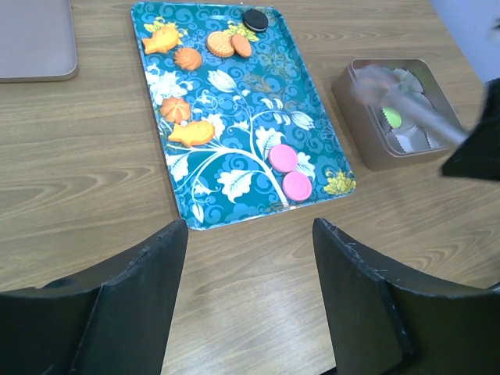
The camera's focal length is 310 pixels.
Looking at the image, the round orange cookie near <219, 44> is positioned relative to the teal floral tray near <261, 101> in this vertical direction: up.
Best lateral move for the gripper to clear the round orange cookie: right.
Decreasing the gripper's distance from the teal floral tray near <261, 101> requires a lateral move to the right.
